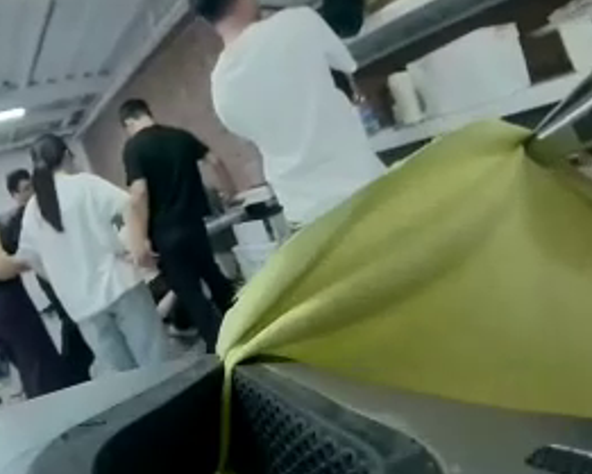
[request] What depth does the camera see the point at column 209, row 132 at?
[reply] roughly 277.6cm
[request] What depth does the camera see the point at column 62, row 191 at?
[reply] roughly 116.7cm
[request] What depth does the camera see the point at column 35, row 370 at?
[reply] roughly 127.3cm
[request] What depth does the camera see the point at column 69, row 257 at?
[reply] roughly 120.2cm
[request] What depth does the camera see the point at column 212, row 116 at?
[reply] roughly 269.4cm
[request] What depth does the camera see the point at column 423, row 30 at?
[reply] roughly 142.7cm
